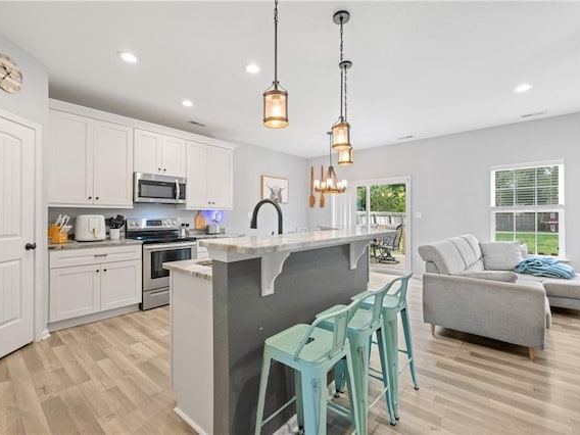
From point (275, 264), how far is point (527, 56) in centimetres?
308

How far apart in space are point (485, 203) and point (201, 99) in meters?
4.79

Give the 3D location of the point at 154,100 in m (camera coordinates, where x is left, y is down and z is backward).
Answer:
(1.72, -1.48, -3.64)

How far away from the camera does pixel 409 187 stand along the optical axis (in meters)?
5.72

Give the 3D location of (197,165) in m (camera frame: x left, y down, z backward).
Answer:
(1.49, -0.83, -4.62)

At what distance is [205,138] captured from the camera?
470 centimetres

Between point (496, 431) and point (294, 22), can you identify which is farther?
point (294, 22)

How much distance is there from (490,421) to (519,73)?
3.20 m

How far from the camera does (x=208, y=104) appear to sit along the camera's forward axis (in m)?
3.78

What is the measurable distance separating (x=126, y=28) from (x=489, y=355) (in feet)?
13.4

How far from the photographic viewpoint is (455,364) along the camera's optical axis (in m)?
2.43

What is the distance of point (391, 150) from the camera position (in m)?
5.98

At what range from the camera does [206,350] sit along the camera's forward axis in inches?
60.3

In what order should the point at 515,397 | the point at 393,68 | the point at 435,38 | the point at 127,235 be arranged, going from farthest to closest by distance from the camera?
1. the point at 127,235
2. the point at 393,68
3. the point at 435,38
4. the point at 515,397

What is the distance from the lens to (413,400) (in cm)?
195

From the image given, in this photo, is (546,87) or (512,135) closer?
(546,87)

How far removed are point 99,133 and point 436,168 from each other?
5.42m

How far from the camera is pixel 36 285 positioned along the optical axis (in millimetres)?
2755

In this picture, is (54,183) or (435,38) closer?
(435,38)

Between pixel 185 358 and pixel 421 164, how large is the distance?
5.35m

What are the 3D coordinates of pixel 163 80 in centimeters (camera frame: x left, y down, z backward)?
(136, -148, -310)

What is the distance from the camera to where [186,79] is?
121 inches

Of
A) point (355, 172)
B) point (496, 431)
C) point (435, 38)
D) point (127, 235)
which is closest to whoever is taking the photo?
point (496, 431)
